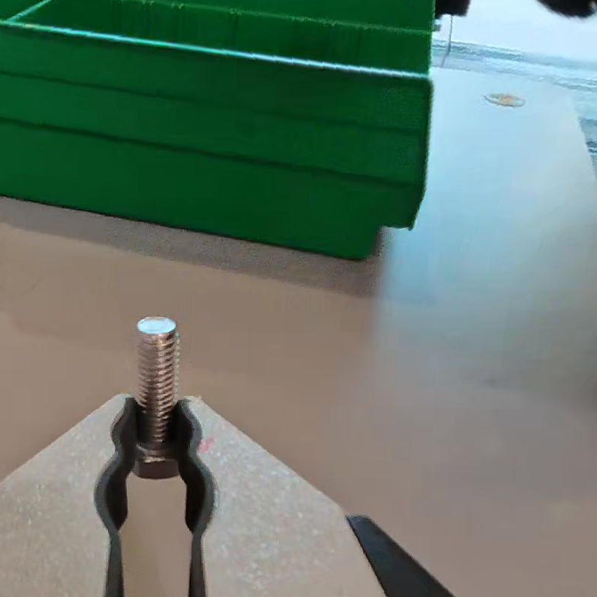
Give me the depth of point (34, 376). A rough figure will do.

27 centimeters

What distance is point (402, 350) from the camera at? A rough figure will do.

34 centimeters

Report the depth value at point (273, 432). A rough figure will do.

27 centimeters

